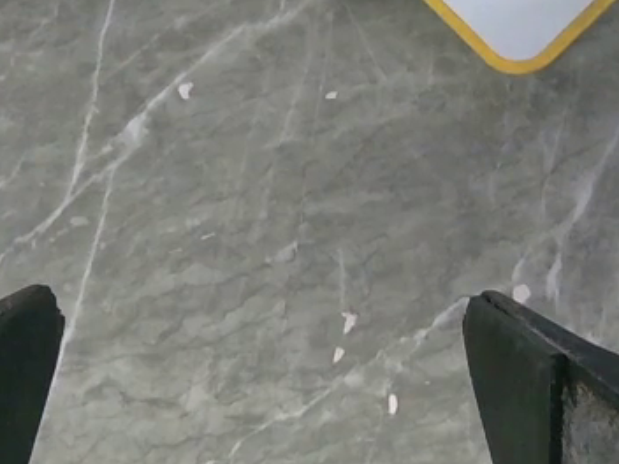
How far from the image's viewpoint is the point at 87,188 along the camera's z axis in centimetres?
34.6

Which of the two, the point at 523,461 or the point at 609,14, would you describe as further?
the point at 609,14

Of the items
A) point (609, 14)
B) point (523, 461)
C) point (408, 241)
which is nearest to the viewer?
point (523, 461)

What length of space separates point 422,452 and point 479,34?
19.2 cm

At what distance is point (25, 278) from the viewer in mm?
335

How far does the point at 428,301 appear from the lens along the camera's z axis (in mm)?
316

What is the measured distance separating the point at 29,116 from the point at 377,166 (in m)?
0.186

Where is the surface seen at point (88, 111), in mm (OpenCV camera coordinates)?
(-117, -64, 360)

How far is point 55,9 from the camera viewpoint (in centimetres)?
38.0

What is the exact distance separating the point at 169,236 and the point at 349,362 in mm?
105

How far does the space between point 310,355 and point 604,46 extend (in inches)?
8.30

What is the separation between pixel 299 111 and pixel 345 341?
0.118 metres

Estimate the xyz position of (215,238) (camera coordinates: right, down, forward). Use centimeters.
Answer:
(-4.6, 0.3, 33.3)

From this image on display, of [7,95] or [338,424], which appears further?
[7,95]

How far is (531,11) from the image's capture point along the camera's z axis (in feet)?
1.029

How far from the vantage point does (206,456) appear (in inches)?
11.97

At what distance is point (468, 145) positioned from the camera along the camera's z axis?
1.105 ft

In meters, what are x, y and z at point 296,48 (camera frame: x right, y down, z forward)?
(-0.007, -0.096, 0.360)

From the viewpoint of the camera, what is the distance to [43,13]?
38.0 cm

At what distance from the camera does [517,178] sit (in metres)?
0.330

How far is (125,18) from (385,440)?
25.8 cm

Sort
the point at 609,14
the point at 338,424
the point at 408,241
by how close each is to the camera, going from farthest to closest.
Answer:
the point at 609,14, the point at 408,241, the point at 338,424

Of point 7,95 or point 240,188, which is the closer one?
point 240,188
